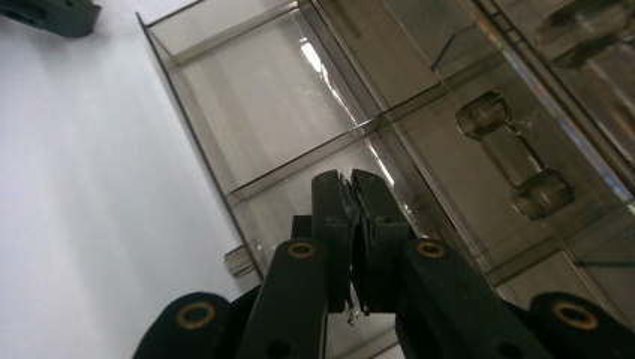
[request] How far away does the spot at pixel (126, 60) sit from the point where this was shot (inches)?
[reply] 6.0 in from the camera.
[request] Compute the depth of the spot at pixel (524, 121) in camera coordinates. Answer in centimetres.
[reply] Looks like 8.2 cm.
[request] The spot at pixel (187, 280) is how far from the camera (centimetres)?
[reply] Somewhere near 13.0 cm.
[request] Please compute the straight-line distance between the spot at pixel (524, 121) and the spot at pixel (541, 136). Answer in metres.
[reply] Roughly 0.005 m in a straight line.
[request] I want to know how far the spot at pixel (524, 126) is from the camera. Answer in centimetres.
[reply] I'd say 8.3 cm.
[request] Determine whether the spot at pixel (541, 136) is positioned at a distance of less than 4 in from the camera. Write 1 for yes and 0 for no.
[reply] 1
